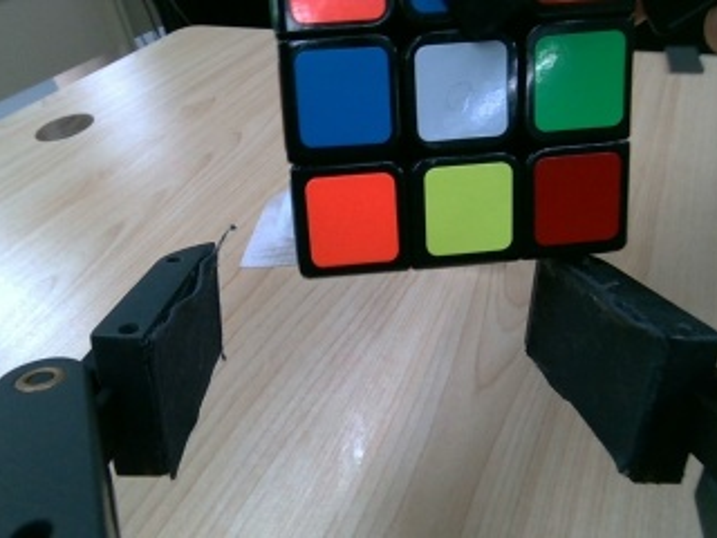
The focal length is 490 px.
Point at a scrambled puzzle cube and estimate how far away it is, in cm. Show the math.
Pixel: (458, 133)
Edges: (285, 137), (626, 137)
Size in pixels = 626 - 285 = 341 px
True size: about 5.5 cm
Depth = focal length * true size / size in pixels = 490 * 5.5 / 341 = 7.9 cm
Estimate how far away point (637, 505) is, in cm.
14.6
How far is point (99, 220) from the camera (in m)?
0.30
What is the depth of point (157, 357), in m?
0.07
